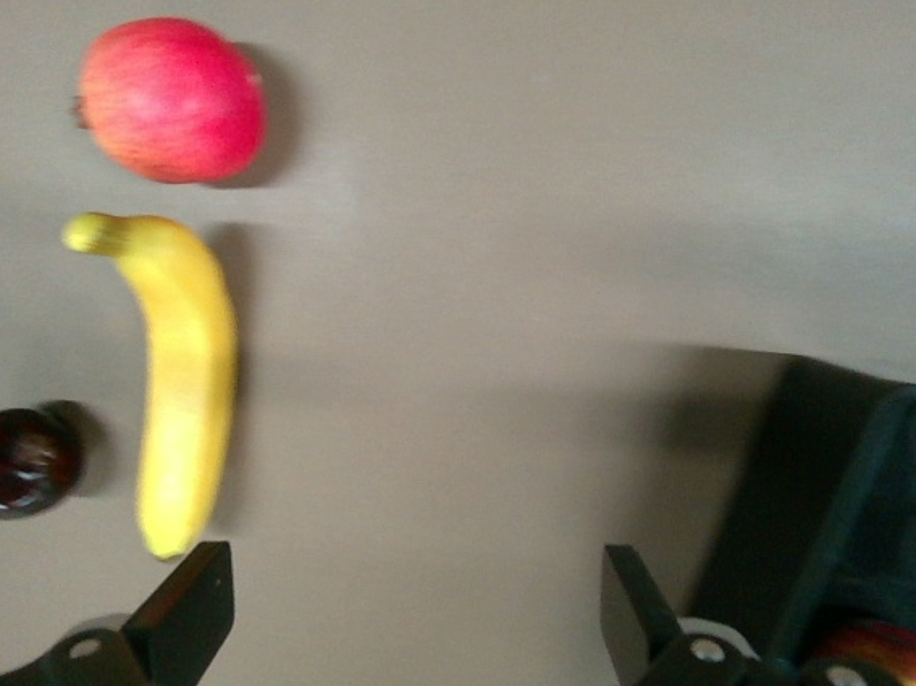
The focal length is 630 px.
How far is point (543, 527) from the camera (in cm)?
36.5
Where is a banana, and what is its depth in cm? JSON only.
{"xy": [184, 384], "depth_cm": 32.5}
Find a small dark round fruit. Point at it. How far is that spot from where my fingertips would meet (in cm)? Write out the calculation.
Where the fingertips would meet: at (416, 577), depth: about 16.4 cm
Small dark round fruit: at (15, 464), depth: about 32.6 cm
Forward = object depth - fingertip depth = 32.6 - 16.4 = 16.2 cm
Right of the fingertips: about -22.1 cm
Down from the fingertips: about 0.3 cm
Straight-line distance = sqrt(forward^2 + right^2 + down^2) = sqrt(16.2^2 + (-22.1)^2 + 0.3^2) = 27.4 cm
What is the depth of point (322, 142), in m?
0.331
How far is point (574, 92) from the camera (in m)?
0.318
